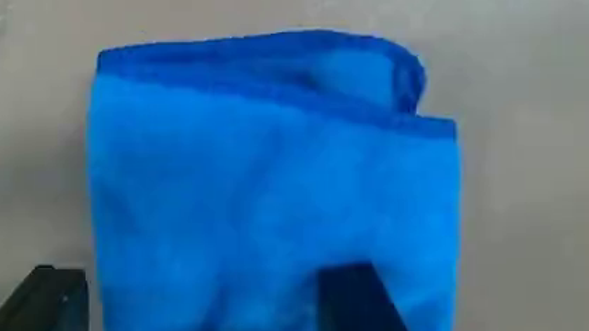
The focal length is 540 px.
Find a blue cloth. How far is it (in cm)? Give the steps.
Position in the image: (274, 227)
Endpoints: (93, 231), (457, 239)
Size in the image = √((457 - 93)² + (239 - 231)²) = 364 px
Actual size ≈ 9.8 cm
Distance = focal length · actual size / size in the image = 540 · 9.8 / 364 = 14.5 cm
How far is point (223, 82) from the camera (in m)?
0.142
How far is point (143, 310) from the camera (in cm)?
14.7
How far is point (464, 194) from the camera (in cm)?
17.9
